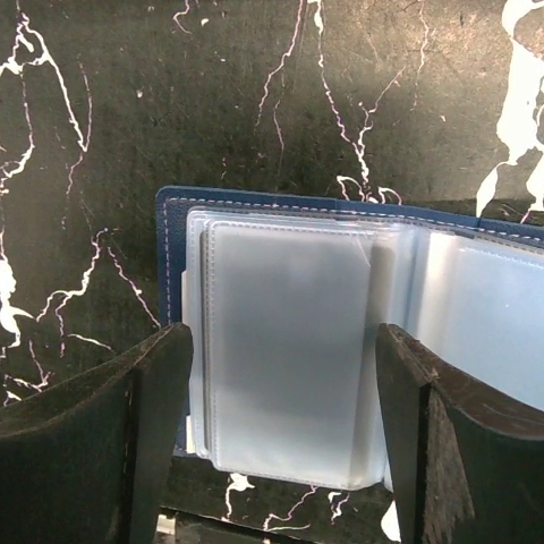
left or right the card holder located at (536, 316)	right
